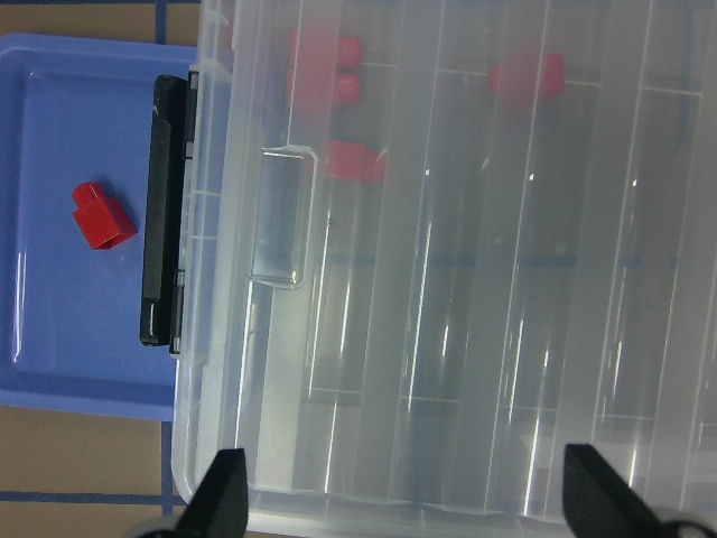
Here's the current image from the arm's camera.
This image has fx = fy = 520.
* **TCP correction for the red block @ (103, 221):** left: 0.240 m / up: 0.069 m
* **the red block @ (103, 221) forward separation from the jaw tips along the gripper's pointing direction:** 0.306 m
